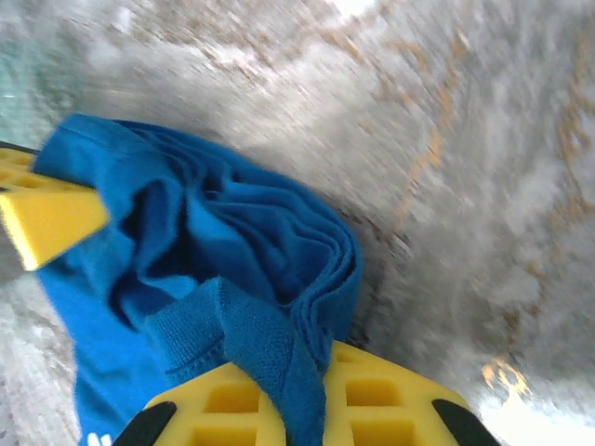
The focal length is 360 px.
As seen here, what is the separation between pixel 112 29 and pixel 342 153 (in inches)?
6.10

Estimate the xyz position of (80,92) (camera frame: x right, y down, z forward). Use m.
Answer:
(-0.136, -0.082, 0.224)

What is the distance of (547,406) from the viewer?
0.087 meters

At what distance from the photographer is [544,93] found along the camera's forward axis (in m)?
0.077

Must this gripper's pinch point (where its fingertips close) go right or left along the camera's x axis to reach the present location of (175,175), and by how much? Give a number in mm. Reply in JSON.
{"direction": "left", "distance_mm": 47}

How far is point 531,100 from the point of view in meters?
0.079

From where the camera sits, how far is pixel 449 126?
0.090 m

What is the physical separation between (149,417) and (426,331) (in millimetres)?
76

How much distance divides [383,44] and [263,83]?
4.6 centimetres

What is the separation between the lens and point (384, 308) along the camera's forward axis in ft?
0.365

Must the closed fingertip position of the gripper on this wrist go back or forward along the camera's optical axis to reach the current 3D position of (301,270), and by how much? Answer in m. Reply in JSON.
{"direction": "forward", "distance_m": 0.021}

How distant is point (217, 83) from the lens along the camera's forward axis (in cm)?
14.3

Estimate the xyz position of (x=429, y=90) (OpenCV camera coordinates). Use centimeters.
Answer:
(3.3, -3.4, 9.2)

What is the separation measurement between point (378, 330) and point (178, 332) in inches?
2.45

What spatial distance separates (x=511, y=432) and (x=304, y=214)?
82mm

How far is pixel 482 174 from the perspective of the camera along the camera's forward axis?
0.287 ft

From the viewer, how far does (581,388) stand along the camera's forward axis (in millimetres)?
82

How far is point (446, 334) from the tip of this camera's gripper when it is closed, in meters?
0.041

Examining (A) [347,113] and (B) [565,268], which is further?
(A) [347,113]

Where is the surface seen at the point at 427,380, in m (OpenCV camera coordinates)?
(0.025, 0.030, 0.069)

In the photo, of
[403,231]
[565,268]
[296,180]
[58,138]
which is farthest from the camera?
[58,138]

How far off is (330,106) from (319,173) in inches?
0.83

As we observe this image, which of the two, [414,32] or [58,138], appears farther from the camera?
[58,138]

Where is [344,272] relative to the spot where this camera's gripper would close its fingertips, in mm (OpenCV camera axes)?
(12, -22, 8)

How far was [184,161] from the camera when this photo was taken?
0.140 metres

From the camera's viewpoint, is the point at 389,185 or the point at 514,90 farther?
the point at 389,185

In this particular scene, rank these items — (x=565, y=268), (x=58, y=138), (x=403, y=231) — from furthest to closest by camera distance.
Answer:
(x=58, y=138), (x=403, y=231), (x=565, y=268)
